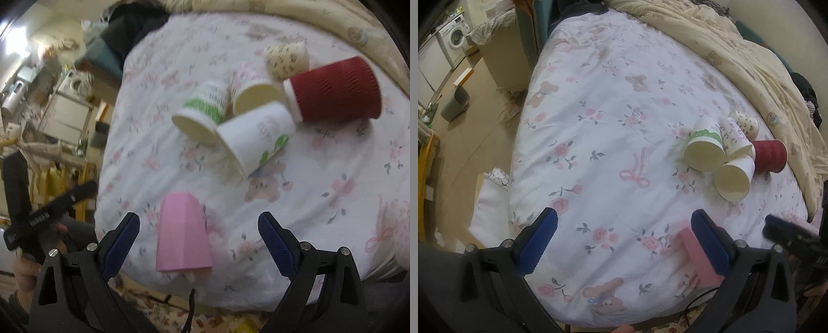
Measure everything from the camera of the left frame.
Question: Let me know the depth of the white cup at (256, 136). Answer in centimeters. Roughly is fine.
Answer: Approx. 15 centimeters.

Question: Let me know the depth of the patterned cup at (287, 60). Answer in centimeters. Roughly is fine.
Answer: Approx. 16 centimeters.

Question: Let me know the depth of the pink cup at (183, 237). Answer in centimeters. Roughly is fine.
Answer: Approx. 15 centimeters.

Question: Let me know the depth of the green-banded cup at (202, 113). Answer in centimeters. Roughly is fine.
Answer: Approx. 19 centimeters.

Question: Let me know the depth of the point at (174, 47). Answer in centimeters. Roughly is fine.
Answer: Approx. 37 centimeters.

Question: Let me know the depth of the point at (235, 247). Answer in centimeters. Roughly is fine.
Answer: Approx. 16 centimeters.

